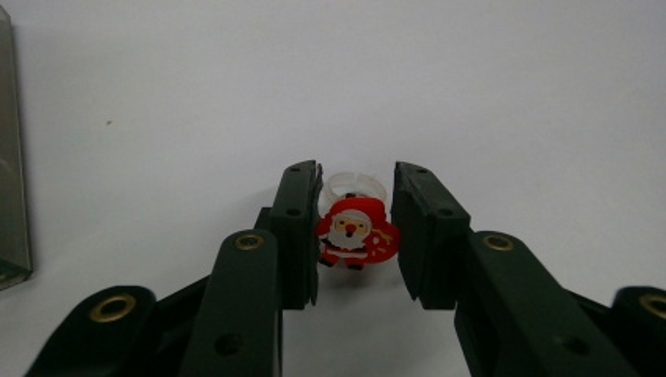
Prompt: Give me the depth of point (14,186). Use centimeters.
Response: Roughly 11.2 centimeters

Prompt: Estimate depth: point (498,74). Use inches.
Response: Roughly 6.2 inches

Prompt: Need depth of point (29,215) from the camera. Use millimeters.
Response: Roughly 112 millimeters

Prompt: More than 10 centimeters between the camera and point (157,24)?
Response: Yes

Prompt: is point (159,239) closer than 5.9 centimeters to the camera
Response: No

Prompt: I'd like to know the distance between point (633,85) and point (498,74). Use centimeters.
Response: Roughly 6.4 centimeters

